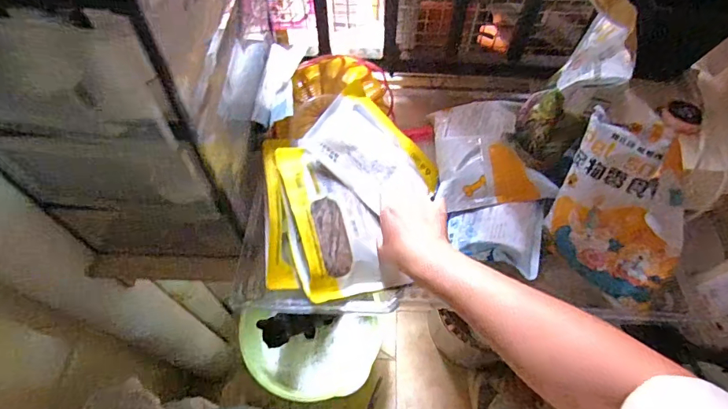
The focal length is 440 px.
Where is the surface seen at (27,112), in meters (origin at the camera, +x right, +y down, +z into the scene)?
(-0.311, -0.086, 0.407)

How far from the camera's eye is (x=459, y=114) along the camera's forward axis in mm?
673

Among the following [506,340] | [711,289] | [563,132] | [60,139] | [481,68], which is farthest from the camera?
[481,68]

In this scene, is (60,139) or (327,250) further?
(327,250)

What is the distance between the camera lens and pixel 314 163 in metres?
0.571

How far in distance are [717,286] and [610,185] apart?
15.1 cm

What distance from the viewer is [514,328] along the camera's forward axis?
385 mm

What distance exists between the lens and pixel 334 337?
4.326 ft

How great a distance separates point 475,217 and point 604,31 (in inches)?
11.82

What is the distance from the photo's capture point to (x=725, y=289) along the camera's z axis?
46.6 centimetres

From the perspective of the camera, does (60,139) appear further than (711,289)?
No

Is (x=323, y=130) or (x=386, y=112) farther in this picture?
(x=386, y=112)

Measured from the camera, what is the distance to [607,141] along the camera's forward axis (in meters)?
0.496

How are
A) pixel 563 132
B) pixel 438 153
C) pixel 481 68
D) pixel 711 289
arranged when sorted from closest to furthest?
pixel 711 289, pixel 563 132, pixel 438 153, pixel 481 68

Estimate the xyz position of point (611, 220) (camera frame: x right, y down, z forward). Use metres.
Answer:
(0.296, 0.019, 0.520)

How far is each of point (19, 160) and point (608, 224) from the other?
657 millimetres

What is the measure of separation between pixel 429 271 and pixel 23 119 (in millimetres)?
415

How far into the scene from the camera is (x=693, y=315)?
0.512m

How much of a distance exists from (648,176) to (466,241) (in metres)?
0.224

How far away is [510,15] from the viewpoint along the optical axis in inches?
26.62

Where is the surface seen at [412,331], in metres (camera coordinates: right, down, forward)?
(0.145, 0.378, 1.326)

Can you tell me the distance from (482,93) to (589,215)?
0.337m

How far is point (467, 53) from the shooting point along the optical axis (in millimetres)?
747
